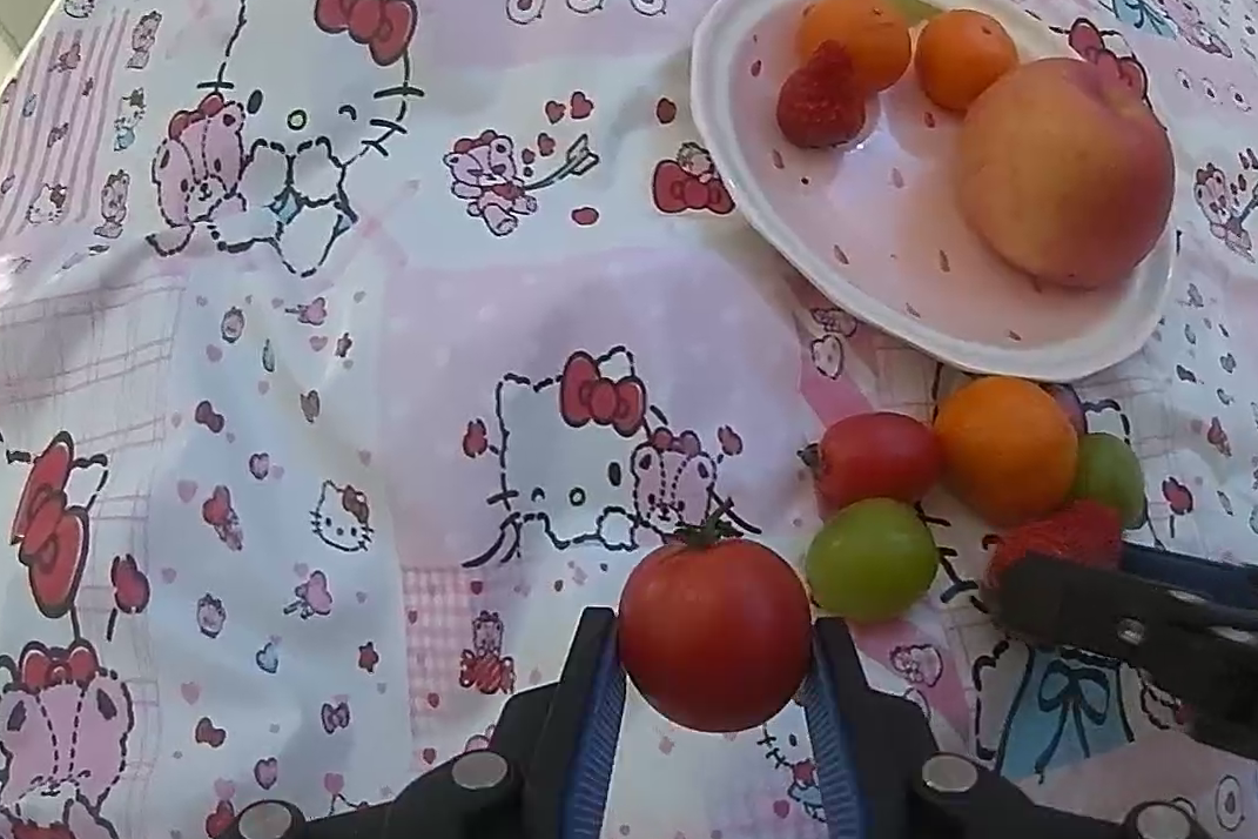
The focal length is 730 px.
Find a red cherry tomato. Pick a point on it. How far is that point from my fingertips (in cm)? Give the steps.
Where the fingertips would meet: pixel (708, 640), depth ≈ 13.1 cm
Red cherry tomato: pixel (866, 454), depth ≈ 19.1 cm
Ahead = object depth - fingertip depth = 19.1 - 13.1 = 6.0 cm
Right of the fingertips ≈ 4.2 cm
Down from the fingertips ≈ -3.4 cm
Total distance = √(ahead² + right² + down²) = √(6.0² + 4.2² + (-3.4)²) = 8.1 cm
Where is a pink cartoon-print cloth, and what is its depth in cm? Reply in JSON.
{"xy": [343, 304], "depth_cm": 18.0}
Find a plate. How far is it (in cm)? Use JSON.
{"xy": [866, 215], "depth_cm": 24.3}
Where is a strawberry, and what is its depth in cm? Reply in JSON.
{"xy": [820, 103], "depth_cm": 22.4}
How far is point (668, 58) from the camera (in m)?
0.229
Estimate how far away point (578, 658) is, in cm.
10.2
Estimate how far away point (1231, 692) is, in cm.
9.1
